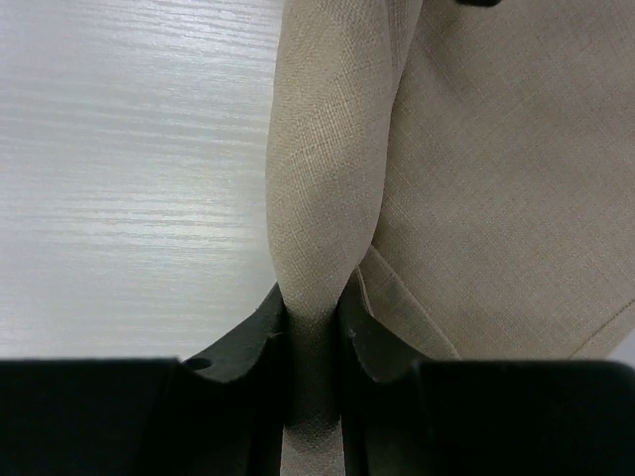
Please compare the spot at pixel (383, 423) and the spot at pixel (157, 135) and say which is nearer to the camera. the spot at pixel (383, 423)
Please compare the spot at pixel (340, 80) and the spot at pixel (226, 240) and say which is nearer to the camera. the spot at pixel (340, 80)
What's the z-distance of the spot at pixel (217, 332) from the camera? 15.6 centimetres
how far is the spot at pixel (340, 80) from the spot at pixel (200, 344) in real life 11.3 centimetres
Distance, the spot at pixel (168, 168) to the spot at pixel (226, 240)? 3.4 centimetres
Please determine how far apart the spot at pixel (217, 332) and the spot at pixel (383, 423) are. 11.6 centimetres
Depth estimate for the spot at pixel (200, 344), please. 15.7 centimetres
